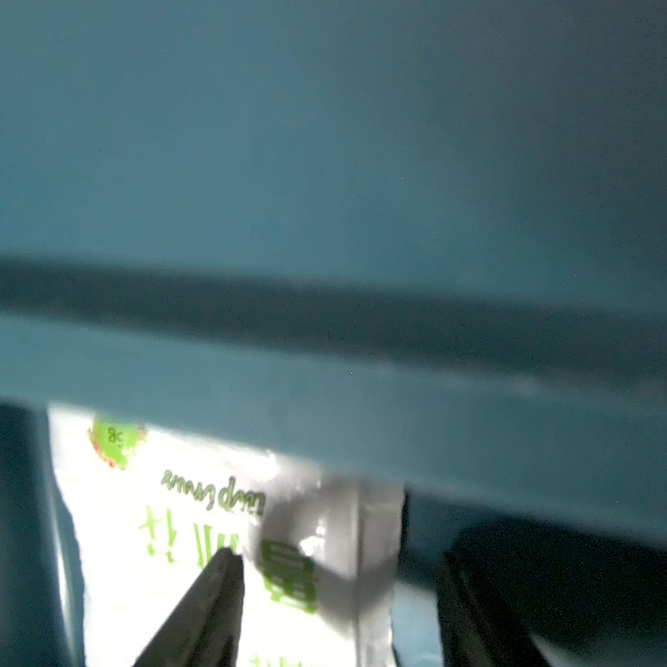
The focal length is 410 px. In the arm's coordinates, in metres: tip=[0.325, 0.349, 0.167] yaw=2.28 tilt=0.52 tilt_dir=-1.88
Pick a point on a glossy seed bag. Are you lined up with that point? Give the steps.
Glossy seed bag: at (165, 495)
Spot straight below the gripper: (331, 571)
Offset right in the picture: about -0.045 m
Offset up in the picture: about 0.011 m
Picture right, in the arm's axes = (cos(yaw), sin(yaw)) = (cos(2.28), sin(2.28)) = (-0.651, 0.759)
Picture up, in the arm's axes = (-sin(yaw), cos(yaw)) = (-0.759, -0.651)
Move = offset right * picture right + offset up * picture up = -0.045 * (-0.651, 0.759) + 0.011 * (-0.759, -0.651) = (0.021, -0.041) m
Goal = tip + move = (0.325, 0.349) + (0.021, -0.041) = (0.346, 0.308) m
Length of the move = sqrt(0.021^2 + (-0.041)^2) = 0.046 m
Lined up (within 0.02 m)? 0.046 >= 0.02, so no
